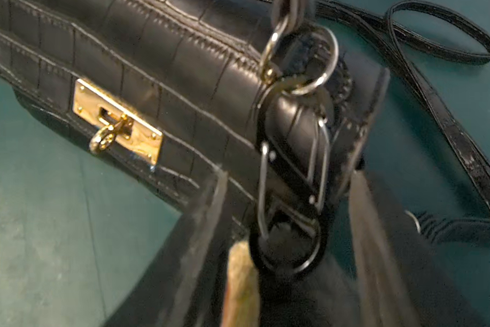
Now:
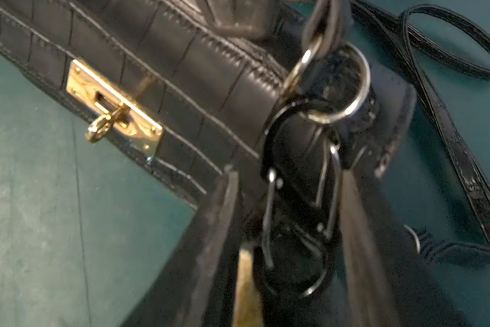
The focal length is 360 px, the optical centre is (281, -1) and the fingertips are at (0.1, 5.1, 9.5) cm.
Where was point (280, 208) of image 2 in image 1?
[274, 194]
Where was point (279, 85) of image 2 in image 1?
[259, 70]
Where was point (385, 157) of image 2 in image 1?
[364, 128]
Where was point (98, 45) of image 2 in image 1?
[98, 60]
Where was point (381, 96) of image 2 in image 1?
[356, 73]
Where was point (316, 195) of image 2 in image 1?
[307, 170]
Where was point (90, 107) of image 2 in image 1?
[94, 124]
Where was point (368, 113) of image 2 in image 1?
[343, 87]
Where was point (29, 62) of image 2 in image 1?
[38, 89]
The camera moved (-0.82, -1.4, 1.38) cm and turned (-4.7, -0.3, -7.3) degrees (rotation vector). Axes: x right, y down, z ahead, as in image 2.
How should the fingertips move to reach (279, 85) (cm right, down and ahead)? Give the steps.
In image 1: (259, 70)
Lens distortion: small
Without the rotation = (259, 70) rotated by (4.7, 0.3, 7.3) degrees = (254, 37)
Parallax in y = 37 - 85 = -48 px
Pixels from centre = 37 - (-1) = 38 px
Depth = (focal length * move down - pixels from centre * move ahead) / parallax = (360 * (-1.4) - 38 * 1.38) / (-48) = (-504 - 52.44) / (-48) = -556.44 / (-48) = 11.6 cm
Right of the camera ~ 0.0 cm
Down from the camera ~ 2.6 cm
From the fingertips = (right, down, depth) - fingertips = (0.0, 2.6, 11.6) - (0.1, 5.1, 9.5) = (-0.1, -2.5, 2.1) cm
Between the fingers? no
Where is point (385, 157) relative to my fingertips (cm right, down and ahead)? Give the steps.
In image 1: (364, 128)
Lens distortion: small
Without the rotation = (364, 128) rotated by (4.7, 0.3, 7.3) degrees = (349, 105)
Parallax in y = 105 - 157 = -52 px
Pixels from centre = 105 - (-1) = 106 px
Depth = (focal length * move down - pixels from centre * move ahead) / parallax = (360 * (-1.4) - 106 * 1.38) / (-52) = (-504 - 146.28) / (-52) = -650.28 / (-52) = 12.5 cm
Right of the camera ~ 3.6 cm
Down from the camera ~ 5.1 cm
From the fingertips = (right, down, depth) - fingertips = (3.6, 5.1, 12.5) - (0.1, 5.1, 9.5) = (3.5, 0.0, 3.0) cm
Between the fingers? no
